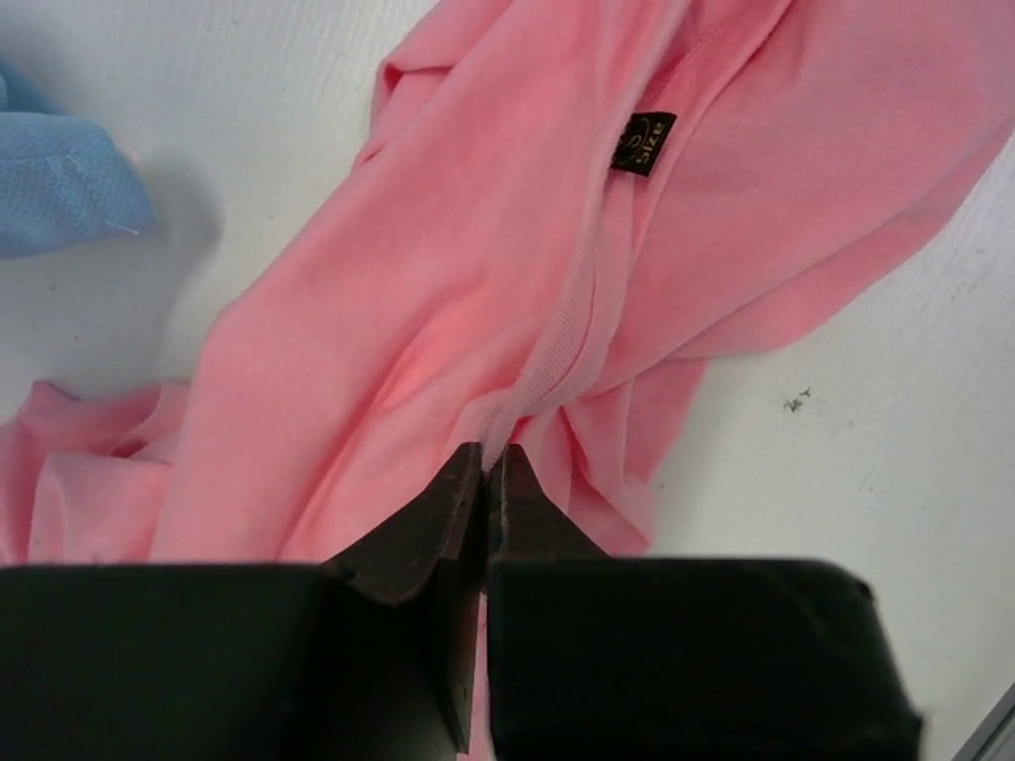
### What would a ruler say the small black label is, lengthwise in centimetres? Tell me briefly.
Somewhere around 1.7 cm.

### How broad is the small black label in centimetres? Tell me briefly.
1.1 cm wide.

